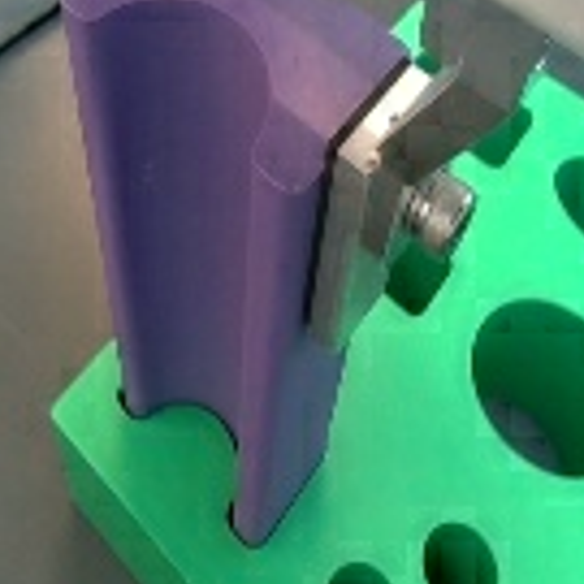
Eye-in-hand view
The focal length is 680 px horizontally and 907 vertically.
Q: What depth does the camera see the surface at (261,201) at?
A: I'd estimate 11.3 centimetres.
Q: Which is the more faraway one, the surface at (378,153) or the surface at (123,183)?
A: The surface at (123,183) lies farther out.
Q: Camera distance of the surface at (10,183)?
A: Its depth is about 32.4 centimetres.
